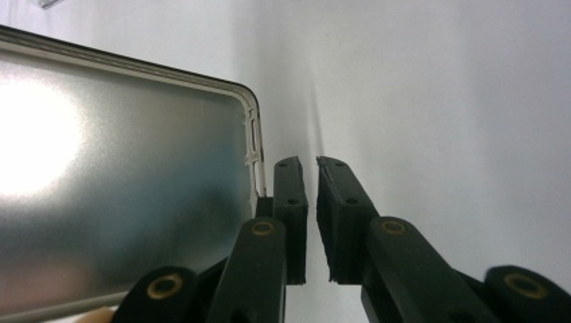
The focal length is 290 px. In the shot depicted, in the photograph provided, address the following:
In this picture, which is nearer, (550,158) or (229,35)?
(550,158)

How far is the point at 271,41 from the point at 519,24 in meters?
0.13

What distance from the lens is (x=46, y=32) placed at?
0.28 meters

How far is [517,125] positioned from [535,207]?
1.44 inches

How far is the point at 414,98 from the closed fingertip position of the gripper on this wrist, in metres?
0.08

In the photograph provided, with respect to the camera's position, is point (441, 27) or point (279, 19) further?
point (279, 19)

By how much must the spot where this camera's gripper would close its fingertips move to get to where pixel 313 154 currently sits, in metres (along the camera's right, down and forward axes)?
(0.006, -0.011, 0.051)

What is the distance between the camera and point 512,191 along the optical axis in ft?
0.42

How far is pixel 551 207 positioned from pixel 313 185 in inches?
4.12

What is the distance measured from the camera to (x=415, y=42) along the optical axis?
0.495 feet

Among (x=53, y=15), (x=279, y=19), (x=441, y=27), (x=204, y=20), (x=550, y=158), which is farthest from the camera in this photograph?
(x=53, y=15)

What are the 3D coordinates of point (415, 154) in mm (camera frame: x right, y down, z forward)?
(65, -3, 144)

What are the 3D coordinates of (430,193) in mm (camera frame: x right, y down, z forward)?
(70, 15, 139)

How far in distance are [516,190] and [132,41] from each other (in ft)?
0.89

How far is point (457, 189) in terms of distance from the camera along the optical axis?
5.33 inches

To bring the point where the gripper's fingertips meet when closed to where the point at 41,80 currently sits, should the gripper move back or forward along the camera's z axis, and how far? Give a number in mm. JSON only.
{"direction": "back", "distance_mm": 23}

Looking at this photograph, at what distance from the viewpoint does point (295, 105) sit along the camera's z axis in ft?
0.56

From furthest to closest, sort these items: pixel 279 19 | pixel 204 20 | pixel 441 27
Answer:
pixel 204 20, pixel 279 19, pixel 441 27

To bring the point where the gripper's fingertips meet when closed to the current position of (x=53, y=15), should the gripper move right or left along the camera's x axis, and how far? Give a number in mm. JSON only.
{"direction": "left", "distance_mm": 236}

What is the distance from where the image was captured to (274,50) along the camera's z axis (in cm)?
18.2

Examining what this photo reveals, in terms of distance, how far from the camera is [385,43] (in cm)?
15.6

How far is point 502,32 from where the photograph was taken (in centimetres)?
13.6

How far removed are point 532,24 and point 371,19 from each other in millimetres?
73

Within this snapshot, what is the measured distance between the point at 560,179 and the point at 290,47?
14.8 centimetres

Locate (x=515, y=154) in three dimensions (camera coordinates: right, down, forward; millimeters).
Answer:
(103, -3, 129)

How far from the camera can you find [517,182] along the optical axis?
0.13m
